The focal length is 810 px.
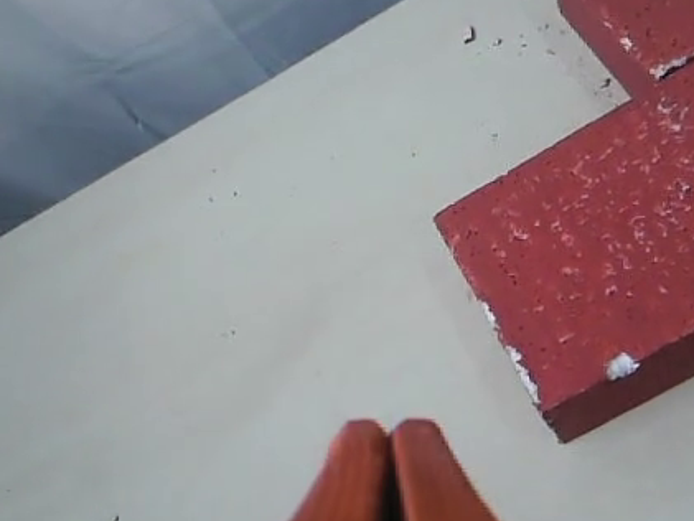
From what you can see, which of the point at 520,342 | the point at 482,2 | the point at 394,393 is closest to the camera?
the point at 520,342

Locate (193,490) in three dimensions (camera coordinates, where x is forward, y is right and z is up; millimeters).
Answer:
(452, -84, -127)

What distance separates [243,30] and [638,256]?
385 millimetres

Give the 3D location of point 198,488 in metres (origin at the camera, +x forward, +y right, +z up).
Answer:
(0.451, -0.082, -0.126)

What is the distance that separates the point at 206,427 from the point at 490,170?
0.222 m

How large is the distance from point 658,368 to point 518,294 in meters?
0.068

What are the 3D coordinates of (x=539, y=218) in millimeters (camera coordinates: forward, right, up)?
(386, 92, 20)

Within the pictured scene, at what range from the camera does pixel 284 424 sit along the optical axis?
1.471 ft

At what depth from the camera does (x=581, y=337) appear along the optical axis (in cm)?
35.0

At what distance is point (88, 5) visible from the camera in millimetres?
582

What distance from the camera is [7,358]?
0.561 m

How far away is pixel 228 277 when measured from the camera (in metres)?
0.516

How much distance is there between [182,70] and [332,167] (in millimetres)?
191

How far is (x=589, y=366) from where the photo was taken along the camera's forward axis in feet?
1.125

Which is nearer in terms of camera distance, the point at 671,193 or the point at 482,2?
the point at 671,193

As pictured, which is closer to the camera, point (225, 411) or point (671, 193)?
point (671, 193)

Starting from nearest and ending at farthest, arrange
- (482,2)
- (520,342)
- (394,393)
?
(520,342)
(394,393)
(482,2)

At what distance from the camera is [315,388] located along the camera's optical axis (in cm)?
45.1

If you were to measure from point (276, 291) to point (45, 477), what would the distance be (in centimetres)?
17.8

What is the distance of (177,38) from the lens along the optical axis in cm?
62.0

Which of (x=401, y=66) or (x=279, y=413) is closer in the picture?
(x=279, y=413)

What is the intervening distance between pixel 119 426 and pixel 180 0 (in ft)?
0.999

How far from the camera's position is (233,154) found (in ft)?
1.864
